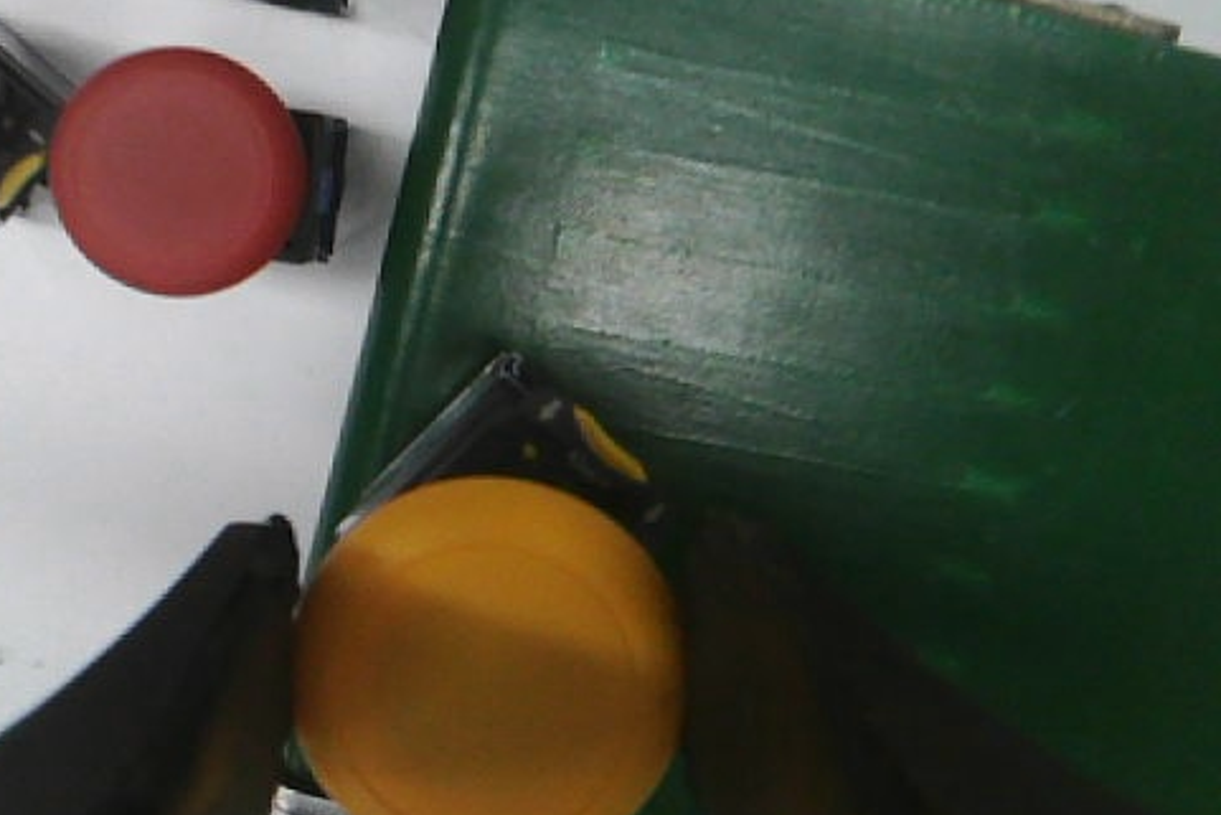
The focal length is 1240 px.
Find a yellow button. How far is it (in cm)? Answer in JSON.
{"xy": [488, 674], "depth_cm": 12.0}
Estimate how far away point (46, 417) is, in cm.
26.6
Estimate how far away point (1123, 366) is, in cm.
19.6
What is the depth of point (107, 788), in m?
0.073
